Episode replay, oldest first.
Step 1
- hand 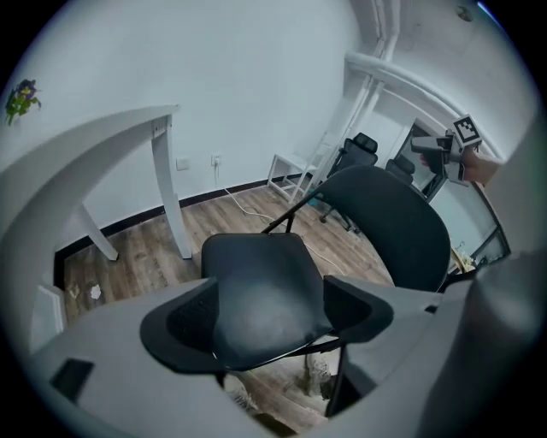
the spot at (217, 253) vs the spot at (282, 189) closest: The spot at (217, 253).
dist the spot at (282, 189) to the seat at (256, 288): 130 cm.
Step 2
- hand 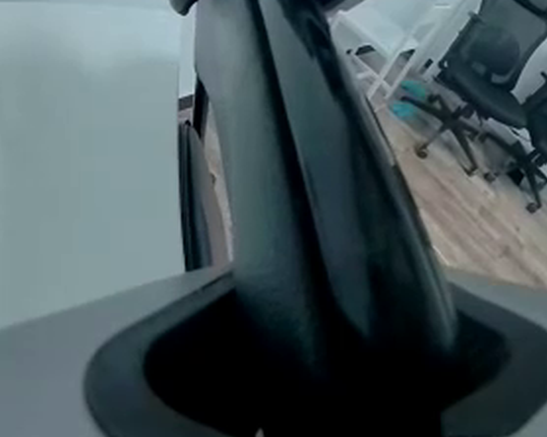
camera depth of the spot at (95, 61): 31 cm.
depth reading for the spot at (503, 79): 136 cm.
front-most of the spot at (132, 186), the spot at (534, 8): The spot at (132, 186).
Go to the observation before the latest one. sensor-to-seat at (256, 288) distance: 32 cm.
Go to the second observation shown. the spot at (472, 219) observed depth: 143 cm.
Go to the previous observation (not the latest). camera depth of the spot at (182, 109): 51 cm.
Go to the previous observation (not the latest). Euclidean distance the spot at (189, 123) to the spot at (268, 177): 107 cm.
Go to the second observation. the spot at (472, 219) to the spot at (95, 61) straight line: 173 cm.
